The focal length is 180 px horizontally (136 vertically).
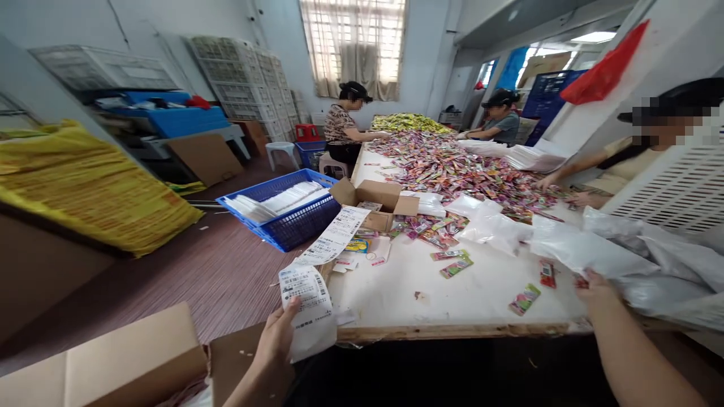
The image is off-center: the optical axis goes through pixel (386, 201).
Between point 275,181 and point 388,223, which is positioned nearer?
point 388,223

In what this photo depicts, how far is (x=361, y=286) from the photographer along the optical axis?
465mm

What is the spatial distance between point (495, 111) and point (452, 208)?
6.001 ft

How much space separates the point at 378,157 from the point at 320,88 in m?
3.930

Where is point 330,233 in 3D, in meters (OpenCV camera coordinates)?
(-0.150, 0.113, 0.484)

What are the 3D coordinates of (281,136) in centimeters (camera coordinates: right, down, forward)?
(-198.0, -162.2, 339.0)

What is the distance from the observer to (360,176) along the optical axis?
1023 mm

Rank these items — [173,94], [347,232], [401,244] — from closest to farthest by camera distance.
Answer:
[347,232], [401,244], [173,94]

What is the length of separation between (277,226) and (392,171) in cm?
82.5

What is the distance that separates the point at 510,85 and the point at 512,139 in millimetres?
2573

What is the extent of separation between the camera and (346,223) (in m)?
0.508

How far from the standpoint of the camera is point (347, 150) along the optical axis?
164.8 centimetres

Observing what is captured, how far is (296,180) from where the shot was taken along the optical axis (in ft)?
4.996

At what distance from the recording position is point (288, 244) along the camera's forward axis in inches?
49.17

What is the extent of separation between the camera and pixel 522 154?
4.081 ft

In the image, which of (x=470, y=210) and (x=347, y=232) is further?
(x=470, y=210)

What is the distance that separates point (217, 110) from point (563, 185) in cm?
347.8

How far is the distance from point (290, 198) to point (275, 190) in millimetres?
180

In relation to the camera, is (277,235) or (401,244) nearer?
(401,244)

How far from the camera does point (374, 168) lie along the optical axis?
1157 mm

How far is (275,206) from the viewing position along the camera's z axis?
130.7 centimetres

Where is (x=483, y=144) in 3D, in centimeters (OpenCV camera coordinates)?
(76.4, -60.2, 142.5)

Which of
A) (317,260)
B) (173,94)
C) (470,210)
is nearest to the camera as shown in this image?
(317,260)
